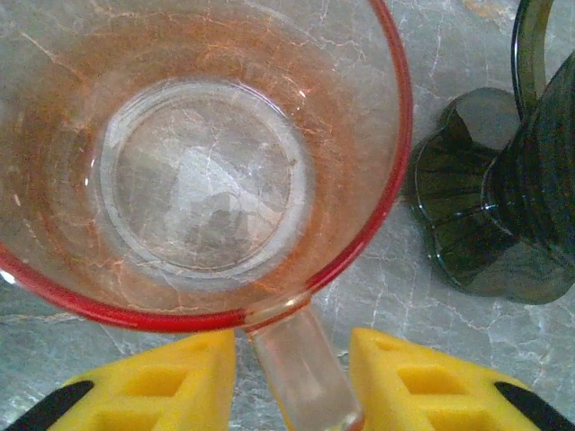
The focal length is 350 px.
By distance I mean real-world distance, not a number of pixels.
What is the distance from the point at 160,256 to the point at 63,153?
0.170 ft

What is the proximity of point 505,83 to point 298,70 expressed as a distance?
10.5 centimetres

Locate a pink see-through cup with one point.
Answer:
(202, 171)

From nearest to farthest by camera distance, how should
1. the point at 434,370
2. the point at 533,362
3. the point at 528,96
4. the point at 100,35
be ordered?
the point at 434,370 → the point at 528,96 → the point at 100,35 → the point at 533,362

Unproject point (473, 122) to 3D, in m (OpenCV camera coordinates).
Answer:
(0.080, -0.040, 0.149)

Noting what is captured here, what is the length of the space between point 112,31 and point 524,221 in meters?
0.166

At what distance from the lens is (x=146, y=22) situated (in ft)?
0.456

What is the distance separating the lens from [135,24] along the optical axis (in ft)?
0.453

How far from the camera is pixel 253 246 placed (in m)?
0.139

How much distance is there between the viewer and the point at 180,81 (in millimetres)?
140

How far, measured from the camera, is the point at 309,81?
15.0cm

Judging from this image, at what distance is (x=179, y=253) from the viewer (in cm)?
13.4

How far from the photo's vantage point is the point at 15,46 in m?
0.129

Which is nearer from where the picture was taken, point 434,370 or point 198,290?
point 434,370

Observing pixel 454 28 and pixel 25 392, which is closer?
pixel 25 392

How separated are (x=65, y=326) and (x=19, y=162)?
58mm

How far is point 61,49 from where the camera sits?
132 mm

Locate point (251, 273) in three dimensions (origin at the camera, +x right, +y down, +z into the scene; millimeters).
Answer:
(-14, 23, 138)
